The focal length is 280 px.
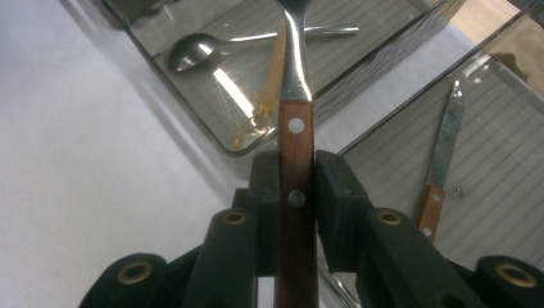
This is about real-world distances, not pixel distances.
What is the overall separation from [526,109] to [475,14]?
109 millimetres

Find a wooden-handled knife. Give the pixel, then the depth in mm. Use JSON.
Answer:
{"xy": [442, 146], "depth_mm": 237}

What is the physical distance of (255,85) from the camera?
0.827 feet

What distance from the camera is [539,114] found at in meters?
0.248

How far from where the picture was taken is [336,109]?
236mm

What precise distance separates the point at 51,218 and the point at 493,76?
15.76 inches

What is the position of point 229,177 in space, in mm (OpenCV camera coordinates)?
(-35, 19, 228)

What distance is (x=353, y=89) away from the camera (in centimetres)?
21.7

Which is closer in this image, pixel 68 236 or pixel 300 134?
pixel 300 134

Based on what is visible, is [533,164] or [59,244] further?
[533,164]

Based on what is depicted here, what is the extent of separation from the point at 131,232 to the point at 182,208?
4.2 centimetres

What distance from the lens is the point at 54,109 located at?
245mm

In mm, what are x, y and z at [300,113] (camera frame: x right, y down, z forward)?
(9, -13, 88)

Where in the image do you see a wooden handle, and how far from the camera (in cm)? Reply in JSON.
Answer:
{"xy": [295, 136], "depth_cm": 8.7}

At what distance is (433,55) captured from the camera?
10.41 inches

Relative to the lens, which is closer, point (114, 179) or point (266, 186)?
point (266, 186)

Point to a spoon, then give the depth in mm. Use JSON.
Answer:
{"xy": [194, 54], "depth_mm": 255}

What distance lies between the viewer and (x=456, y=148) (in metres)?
0.237

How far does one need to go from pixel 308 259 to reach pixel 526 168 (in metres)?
0.253

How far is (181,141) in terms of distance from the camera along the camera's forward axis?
9.34 inches
